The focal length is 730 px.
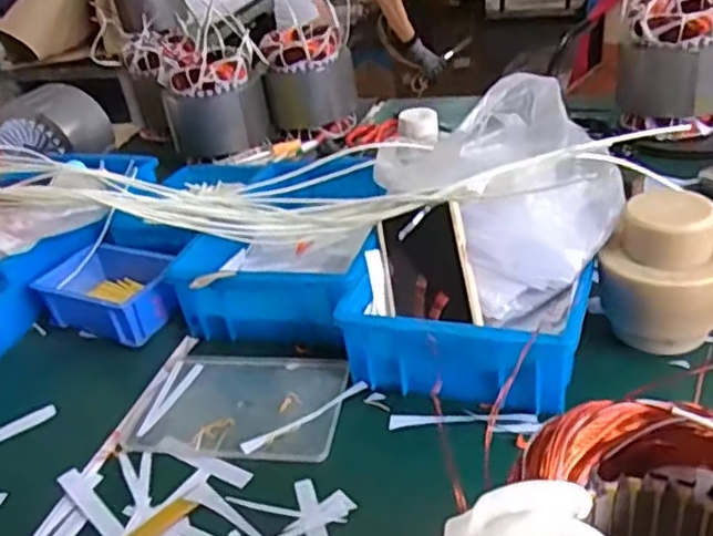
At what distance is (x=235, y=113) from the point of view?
1113 mm

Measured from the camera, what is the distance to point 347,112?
49.60 inches

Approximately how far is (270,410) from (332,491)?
110mm

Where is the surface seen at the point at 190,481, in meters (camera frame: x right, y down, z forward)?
(-0.133, 0.171, 0.584)

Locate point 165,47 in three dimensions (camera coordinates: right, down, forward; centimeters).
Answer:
(-33.5, -38.7, 127.9)

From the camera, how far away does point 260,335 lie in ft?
2.381

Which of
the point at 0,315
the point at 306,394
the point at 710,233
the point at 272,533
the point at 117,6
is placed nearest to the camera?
the point at 272,533

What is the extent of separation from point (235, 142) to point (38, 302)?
0.433 m

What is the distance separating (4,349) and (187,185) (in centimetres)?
35.6

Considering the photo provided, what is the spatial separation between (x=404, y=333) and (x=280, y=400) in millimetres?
131

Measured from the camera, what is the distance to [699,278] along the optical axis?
0.602 m

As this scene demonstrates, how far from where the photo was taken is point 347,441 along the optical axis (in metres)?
0.605

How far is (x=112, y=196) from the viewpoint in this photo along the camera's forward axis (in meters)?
0.830

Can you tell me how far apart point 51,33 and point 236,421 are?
1.289m

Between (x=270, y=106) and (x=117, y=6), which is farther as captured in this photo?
(x=117, y=6)

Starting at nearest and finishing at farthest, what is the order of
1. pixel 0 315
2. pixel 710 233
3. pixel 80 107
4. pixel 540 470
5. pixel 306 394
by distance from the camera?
1. pixel 540 470
2. pixel 710 233
3. pixel 306 394
4. pixel 0 315
5. pixel 80 107

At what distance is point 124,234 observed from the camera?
87.2cm

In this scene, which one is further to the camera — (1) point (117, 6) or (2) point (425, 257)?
(1) point (117, 6)

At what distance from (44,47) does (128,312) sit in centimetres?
114.6

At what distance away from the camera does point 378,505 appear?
54.6cm

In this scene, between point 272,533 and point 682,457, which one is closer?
point 682,457

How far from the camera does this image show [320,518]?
0.538 metres

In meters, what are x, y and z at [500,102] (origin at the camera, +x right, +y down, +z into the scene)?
(0.136, -0.155, 0.685)
